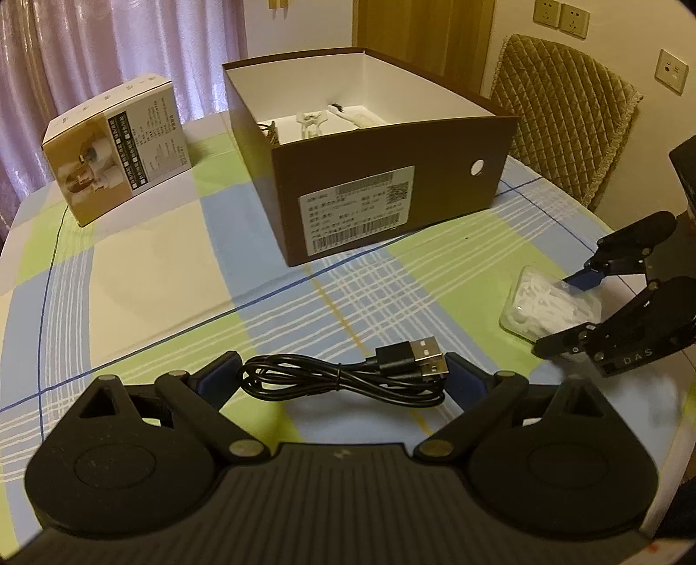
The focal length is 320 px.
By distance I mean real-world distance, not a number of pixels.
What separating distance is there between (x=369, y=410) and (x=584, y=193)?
0.817 meters

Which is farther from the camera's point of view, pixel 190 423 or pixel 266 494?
pixel 190 423

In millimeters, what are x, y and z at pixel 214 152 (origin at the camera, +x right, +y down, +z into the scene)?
(-189, -184, 430)

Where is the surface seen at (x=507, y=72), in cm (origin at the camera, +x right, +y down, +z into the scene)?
(47.2, -58.2, 69.8)

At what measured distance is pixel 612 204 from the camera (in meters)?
0.638

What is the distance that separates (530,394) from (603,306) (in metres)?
0.279

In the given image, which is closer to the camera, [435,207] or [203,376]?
[203,376]

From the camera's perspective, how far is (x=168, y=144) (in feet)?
1.167

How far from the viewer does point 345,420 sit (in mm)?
199

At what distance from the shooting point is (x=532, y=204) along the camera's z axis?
36.2 centimetres

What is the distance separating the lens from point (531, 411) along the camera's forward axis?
0.262ft

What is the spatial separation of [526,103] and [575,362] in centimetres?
80.3

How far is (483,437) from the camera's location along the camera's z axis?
0.210ft

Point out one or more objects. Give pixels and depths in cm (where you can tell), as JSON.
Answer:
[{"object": "printed carton", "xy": [118, 148], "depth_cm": 30.6}, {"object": "open brown shoebox", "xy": [392, 174], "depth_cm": 25.2}, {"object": "quilted chair", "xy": [566, 113], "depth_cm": 61.4}, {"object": "coiled black USB cable", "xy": [305, 385]}]

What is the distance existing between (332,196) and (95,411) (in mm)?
214

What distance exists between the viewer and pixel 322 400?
8.20 inches

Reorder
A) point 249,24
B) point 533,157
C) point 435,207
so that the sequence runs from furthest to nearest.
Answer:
point 249,24, point 533,157, point 435,207

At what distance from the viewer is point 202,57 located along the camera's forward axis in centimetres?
104.5
